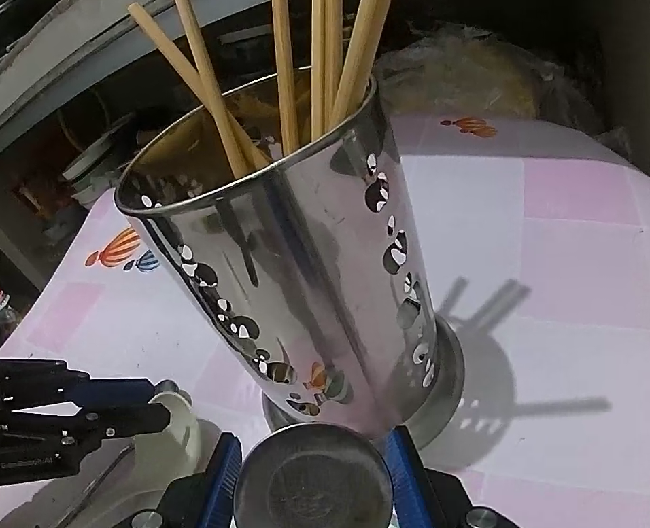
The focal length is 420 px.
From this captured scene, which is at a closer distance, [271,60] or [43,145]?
[271,60]

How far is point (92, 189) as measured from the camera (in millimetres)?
804

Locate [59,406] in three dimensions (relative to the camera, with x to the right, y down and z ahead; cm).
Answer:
(-23.6, 11.7, 30.0)

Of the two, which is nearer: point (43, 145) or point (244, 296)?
point (244, 296)

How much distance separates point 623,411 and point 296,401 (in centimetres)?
17.0

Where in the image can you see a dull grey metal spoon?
[314, 493]

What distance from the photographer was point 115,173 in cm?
77.8

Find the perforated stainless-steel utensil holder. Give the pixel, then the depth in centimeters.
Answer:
(302,272), 11.9 centimeters

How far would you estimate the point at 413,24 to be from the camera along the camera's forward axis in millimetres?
656

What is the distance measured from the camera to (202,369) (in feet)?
0.92

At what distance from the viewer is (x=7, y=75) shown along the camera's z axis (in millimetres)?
416

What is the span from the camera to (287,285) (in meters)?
0.12

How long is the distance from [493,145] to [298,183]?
33.0 cm

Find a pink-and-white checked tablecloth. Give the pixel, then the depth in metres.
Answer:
(588, 272), 0.237 metres

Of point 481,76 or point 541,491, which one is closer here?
point 541,491

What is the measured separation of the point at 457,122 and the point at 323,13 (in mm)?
311

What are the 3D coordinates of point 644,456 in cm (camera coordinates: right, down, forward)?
(16.1, 8.5, 14.5)

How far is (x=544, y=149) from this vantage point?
34.8 cm

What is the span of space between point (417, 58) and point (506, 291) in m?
0.30

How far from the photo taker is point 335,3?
135mm
